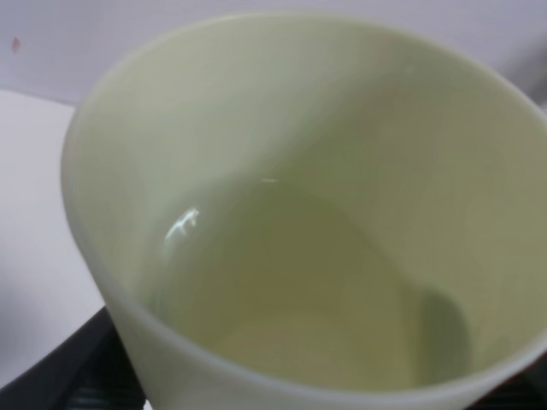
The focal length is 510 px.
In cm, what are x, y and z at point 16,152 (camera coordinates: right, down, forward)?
(-17.8, -3.9, 36.3)

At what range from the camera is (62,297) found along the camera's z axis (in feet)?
1.059

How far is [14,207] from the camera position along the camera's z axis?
0.340 meters

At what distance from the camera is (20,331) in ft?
0.993

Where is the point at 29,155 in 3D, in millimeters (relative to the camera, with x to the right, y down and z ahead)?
(-171, -38, 367)

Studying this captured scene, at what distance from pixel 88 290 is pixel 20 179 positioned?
0.302ft

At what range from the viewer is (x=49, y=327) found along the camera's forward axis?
310 mm

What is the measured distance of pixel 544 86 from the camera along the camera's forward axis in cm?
50.5

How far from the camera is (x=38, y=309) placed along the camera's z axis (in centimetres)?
31.3

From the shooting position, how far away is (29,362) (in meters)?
0.296

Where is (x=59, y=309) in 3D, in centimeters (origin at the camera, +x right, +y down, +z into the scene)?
(-13.0, 6.2, 31.8)

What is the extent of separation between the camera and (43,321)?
311 mm

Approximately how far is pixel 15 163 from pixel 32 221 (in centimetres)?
4.7

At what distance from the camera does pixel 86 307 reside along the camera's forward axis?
1.069 ft
